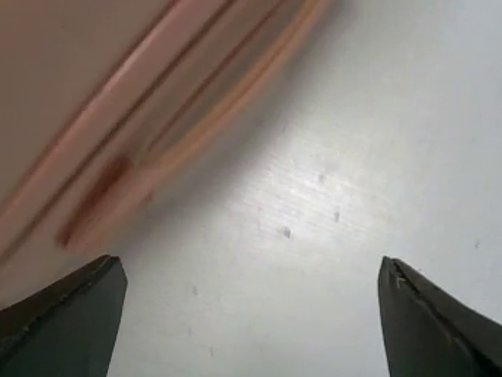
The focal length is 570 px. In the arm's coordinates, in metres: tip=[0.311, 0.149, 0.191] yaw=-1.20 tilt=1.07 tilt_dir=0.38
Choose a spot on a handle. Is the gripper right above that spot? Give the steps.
Handle: at (245, 96)
Going straight down, the gripper lands at: (266, 292)
Gap right in the image ≈ -0.009 m
Gap up in the image ≈ 0.088 m
Image right, in the arm's axes = (cos(yaw), sin(yaw)) = (cos(-1.20), sin(-1.20)) = (0.362, -0.932)
Image up, in the arm's axes = (-sin(yaw), cos(yaw)) = (0.932, 0.362)
Move = gap right * image right + gap up * image up = -0.009 * (0.362, -0.932) + 0.088 * (0.932, 0.362) = (0.079, 0.040) m
Goal = tip + move = (0.311, 0.149) + (0.079, 0.040) = (0.390, 0.189) m
Length of the move = sqrt(0.079^2 + 0.040^2) = 0.089 m
Lined up (within 0.02 m)? 0.089 >= 0.02, so no
